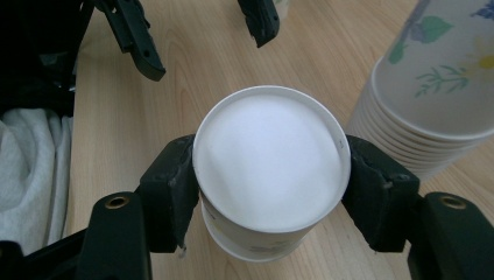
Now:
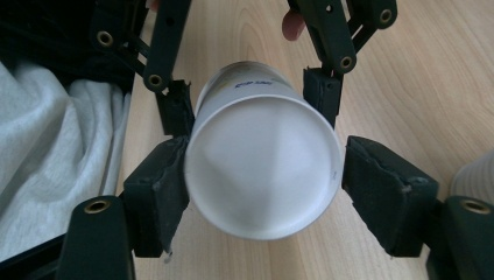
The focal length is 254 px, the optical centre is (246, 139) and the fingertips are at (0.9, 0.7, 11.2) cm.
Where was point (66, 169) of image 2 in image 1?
[14, 186]
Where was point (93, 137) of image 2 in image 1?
[36, 155]
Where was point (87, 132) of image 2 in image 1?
[29, 153]
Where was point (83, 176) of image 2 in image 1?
[32, 186]
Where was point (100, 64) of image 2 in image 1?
[31, 92]
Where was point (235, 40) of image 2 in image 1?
[164, 57]
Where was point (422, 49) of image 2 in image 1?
[313, 49]
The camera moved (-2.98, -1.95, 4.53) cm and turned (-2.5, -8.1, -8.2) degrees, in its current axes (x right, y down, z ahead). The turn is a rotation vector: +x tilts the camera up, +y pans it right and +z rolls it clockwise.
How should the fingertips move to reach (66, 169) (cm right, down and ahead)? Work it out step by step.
Same point in image 1: (14, 186)
Lens distortion: small
With the camera's turn undone = (14, 186) rotated by (2.5, 8.1, 8.2) degrees = (70, 143)
Disparity in y = 143 - 169 = -26 px
Pixels from centre = 143 - 139 = 4 px
Depth = (focal length × move down - pixels from centre × move ahead) / disparity = (254 × (-1.95) - 4 × 4.53) / (-26) = (-495.3 - 18.12) / (-26) = -513.42 / (-26) = 19.7 cm
Right of the camera ≈ -14.1 cm
Down from the camera ≈ 2.4 cm
Offset = (right, down, depth) - fingertips = (-14.1, 2.4, 19.7) - (0.9, 0.7, 11.2) = (-15.0, 1.7, 8.5) cm
Between the fingers? no
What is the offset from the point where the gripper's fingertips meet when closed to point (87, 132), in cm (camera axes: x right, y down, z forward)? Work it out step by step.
Same point in image 1: (29, 153)
Lens distortion: small
With the camera's turn undone = (29, 153) rotated by (2.5, 8.1, 8.2) degrees = (85, 115)
Disparity in y = 115 - 132 = -17 px
Pixels from centre = 115 - 139 = -24 px
Depth = (focal length × move down - pixels from centre × move ahead) / disparity = (254 × (-1.95) - (-24) × 4.53) / (-17) = (-495.3 - (-108.72)) / (-17) = -386.58 / (-17) = 22.7 cm
Right of the camera = (x - centre x) × depth / focal length = (87 - 246) × 22.7 / 254 = -14.2 cm
Down from the camera = (y - centre y) × depth / focal length = (132 - 139) × 22.7 / 254 = -0.6 cm
Offset = (right, down, depth) - fingertips = (-14.2, -0.6, 22.7) - (0.9, 0.7, 11.2) = (-15.1, -1.3, 11.5) cm
Between the fingers? no
